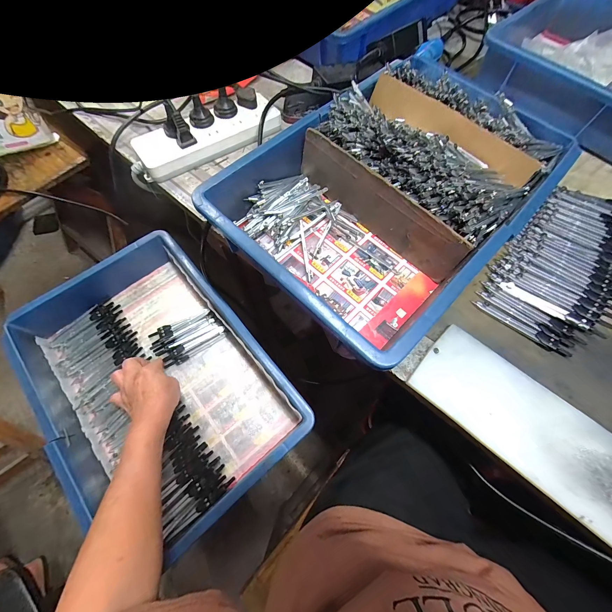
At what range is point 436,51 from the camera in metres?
0.48

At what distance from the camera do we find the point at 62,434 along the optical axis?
0.37 metres

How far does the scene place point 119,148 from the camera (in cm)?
43.2

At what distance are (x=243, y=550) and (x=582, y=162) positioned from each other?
3.660ft

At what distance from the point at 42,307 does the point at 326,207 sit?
47.6cm

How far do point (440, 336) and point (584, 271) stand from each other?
0.636 feet

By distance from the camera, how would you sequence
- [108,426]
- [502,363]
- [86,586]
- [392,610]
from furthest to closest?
[108,426] → [502,363] → [86,586] → [392,610]

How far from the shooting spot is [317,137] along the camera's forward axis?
1.132ft

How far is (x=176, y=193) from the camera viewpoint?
1.329ft

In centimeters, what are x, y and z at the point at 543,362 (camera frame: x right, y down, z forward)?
(27.2, 6.4, 31.5)

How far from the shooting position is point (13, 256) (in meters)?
1.04

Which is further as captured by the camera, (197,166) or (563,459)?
(197,166)

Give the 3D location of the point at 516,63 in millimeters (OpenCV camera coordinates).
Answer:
(323, -374, 423)

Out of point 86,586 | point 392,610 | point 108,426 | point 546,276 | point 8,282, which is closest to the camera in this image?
point 392,610

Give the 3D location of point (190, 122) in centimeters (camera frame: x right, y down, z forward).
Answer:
(-17.4, -27.6, 41.5)

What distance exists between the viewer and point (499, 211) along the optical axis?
32.1 cm

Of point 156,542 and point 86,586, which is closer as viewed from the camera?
point 86,586

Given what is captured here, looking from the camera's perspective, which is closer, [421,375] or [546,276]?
[421,375]

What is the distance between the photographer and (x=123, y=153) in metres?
0.43

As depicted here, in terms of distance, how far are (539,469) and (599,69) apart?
65.5 cm

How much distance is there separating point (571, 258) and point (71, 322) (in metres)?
0.76

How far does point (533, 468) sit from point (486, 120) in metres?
0.40

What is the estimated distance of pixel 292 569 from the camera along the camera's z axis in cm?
29.9
